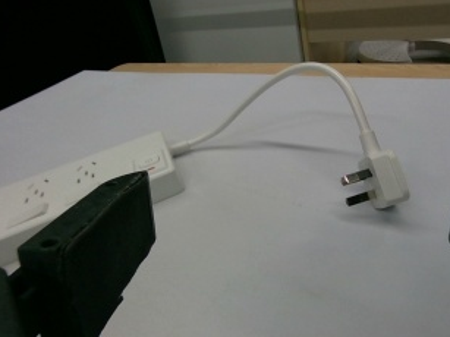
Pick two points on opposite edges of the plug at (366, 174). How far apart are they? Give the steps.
Physical span: about 3.9 cm
Opposite edges: (343, 184), (398, 162)
Span in pixels = sqrt((398 - 343)^2 + (184 - 162)^2) = 59 px
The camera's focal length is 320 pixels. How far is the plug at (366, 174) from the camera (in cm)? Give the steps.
Distance from the camera = focal length * physical span / span in pixels = 320 * 3.9 / 59 = 21.2 cm
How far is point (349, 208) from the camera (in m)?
0.234
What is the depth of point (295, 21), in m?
1.475
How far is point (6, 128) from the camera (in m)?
0.501
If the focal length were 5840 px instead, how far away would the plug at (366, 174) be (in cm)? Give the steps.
Distance from the camera = focal length * physical span / span in pixels = 5840 * 3.9 / 59 = 386.0 cm
